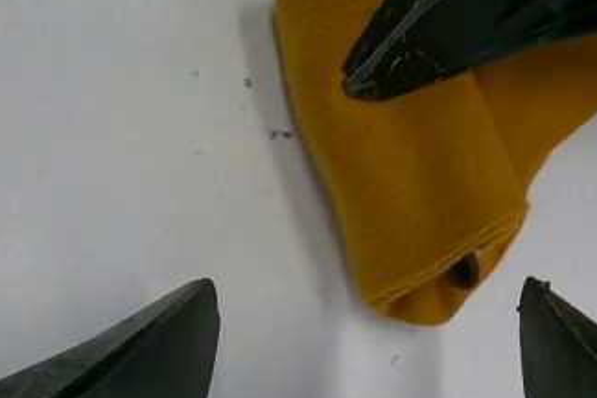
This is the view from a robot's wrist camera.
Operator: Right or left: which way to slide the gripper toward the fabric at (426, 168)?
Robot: Right!
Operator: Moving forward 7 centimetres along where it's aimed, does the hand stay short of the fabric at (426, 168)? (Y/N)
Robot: N
